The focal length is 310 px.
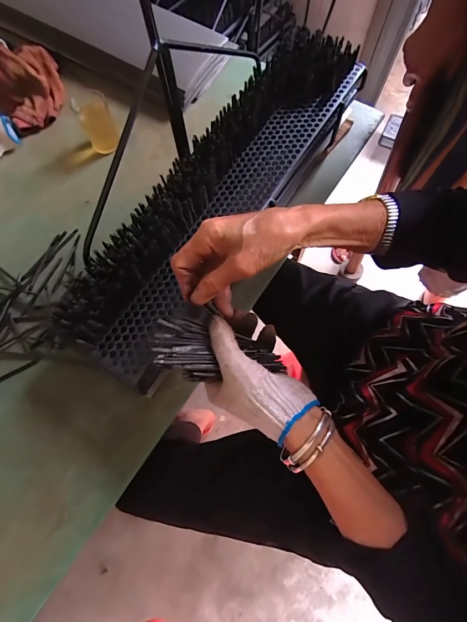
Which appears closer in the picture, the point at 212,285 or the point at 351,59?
the point at 212,285

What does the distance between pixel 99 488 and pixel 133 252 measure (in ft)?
0.99

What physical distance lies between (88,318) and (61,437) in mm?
192

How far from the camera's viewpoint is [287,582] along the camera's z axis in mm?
878

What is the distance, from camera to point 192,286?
31.4 centimetres

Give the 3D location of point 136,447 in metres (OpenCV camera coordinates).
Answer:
(-0.126, 0.178, 0.406)

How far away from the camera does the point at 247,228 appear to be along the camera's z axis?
11.04 inches

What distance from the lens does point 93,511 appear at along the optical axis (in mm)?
390

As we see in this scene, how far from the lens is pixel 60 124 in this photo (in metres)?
0.61

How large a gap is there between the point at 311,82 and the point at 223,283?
37.8 cm

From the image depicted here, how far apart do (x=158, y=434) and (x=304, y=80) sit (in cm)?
54.7

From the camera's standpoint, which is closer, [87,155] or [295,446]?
[295,446]

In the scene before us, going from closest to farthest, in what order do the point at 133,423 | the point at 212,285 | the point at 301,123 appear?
the point at 212,285 < the point at 133,423 < the point at 301,123

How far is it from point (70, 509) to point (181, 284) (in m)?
0.33

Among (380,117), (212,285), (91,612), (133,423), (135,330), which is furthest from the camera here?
(91,612)

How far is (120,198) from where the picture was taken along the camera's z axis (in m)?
0.55

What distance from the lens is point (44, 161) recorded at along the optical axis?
0.59 m

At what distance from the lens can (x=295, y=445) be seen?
0.878 feet

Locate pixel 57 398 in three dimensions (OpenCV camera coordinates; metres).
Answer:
(-0.247, 0.123, 0.437)

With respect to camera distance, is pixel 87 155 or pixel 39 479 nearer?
pixel 39 479

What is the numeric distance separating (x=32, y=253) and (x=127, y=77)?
39.4 cm

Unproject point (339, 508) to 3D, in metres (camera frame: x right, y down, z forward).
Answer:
(0.089, 0.167, 0.264)

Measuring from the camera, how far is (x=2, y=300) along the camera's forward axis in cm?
48.6
